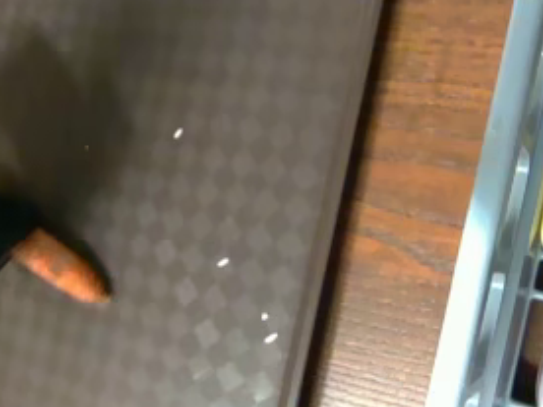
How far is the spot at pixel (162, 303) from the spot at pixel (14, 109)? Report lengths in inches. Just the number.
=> 6
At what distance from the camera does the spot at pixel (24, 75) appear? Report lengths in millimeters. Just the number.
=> 406
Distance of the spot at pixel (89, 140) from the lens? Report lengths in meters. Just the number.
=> 0.38
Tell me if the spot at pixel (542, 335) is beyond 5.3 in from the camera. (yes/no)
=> Yes.
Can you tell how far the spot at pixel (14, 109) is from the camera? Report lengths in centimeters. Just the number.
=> 41
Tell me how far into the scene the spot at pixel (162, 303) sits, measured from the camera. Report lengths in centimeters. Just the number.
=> 34
